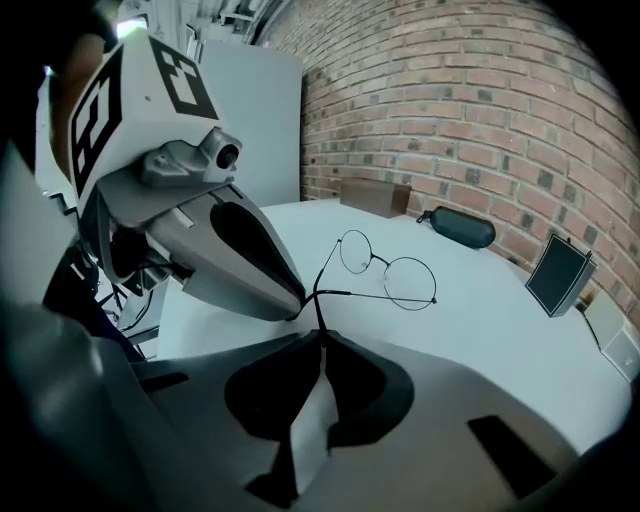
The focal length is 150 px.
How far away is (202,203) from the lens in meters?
0.071

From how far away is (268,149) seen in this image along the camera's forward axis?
60.2 cm

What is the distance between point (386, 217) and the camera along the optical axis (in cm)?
40.5

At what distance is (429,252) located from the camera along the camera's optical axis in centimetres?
25.1

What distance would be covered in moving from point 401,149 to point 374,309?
516 millimetres

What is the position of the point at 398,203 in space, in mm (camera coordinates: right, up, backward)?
(225, 159, -405)

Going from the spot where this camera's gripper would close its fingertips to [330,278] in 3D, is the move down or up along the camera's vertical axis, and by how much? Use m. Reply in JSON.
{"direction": "up", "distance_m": 0.026}

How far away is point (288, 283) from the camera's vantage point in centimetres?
11.3

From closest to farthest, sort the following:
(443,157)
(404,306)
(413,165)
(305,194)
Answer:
(404,306) < (443,157) < (413,165) < (305,194)

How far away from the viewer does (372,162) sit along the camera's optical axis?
0.497 metres

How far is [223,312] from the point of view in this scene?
140 mm

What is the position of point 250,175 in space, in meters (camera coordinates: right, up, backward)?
(-0.335, 0.381, -0.616)

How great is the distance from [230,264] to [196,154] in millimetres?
67

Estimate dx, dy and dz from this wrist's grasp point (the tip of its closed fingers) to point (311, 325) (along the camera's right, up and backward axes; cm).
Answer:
(-0.3, -1.2, -3.0)

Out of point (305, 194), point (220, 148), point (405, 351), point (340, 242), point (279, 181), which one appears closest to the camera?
point (220, 148)

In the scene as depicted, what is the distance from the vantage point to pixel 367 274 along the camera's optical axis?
7.82 inches

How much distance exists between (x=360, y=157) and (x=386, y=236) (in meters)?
0.418

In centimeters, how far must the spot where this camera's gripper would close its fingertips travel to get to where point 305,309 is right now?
4.6

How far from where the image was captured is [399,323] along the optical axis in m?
0.134

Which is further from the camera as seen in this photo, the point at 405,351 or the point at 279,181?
the point at 279,181

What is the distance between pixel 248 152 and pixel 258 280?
738 mm

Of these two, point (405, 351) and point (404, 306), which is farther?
point (404, 306)

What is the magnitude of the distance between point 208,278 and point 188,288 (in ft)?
0.051

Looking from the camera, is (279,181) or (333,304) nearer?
(333,304)

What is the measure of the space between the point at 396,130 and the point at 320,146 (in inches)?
16.13

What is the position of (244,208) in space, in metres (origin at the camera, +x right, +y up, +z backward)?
(-0.060, 0.037, -0.106)

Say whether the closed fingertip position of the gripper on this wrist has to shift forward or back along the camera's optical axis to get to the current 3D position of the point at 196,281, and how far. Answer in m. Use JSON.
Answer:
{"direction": "back", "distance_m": 0.045}
